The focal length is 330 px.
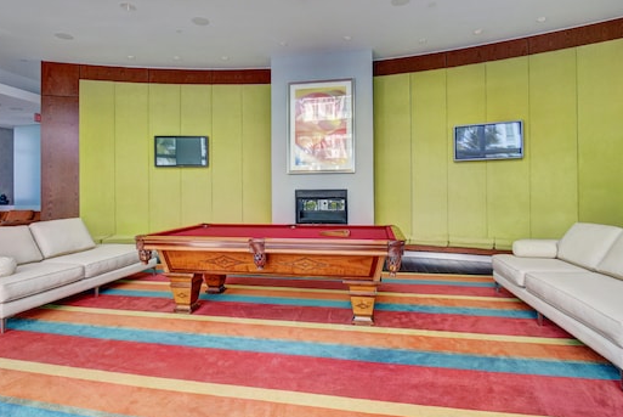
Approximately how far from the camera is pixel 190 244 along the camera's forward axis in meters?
3.07

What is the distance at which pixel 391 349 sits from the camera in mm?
2593

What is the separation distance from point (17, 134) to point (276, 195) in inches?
443

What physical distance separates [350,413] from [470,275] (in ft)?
11.4

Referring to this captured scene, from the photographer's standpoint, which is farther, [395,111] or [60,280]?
[395,111]

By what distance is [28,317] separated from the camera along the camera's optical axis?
3.31 metres

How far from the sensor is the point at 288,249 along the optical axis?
2873mm

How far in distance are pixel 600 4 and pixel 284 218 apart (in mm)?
5478

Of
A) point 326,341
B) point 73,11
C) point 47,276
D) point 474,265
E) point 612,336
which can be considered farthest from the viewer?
point 474,265

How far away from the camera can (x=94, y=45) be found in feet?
17.9

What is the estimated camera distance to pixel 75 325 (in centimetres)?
313

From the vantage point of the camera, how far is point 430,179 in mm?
6022

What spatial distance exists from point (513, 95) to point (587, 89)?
95 centimetres

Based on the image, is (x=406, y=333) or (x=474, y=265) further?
(x=474, y=265)

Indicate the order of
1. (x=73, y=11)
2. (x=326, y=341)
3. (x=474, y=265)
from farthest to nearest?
(x=474, y=265) → (x=73, y=11) → (x=326, y=341)

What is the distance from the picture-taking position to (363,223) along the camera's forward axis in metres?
5.92

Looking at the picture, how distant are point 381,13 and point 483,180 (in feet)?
10.5

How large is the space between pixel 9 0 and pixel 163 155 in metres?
3.14

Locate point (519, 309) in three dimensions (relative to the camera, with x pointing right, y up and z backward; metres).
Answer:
(2.09, -1.01, -3.42)

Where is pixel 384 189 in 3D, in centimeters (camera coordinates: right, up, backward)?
(138, 38, -631)

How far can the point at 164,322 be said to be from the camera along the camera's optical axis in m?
3.16

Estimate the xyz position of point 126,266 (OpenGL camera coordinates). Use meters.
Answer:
(-2.38, -0.74, -4.35)
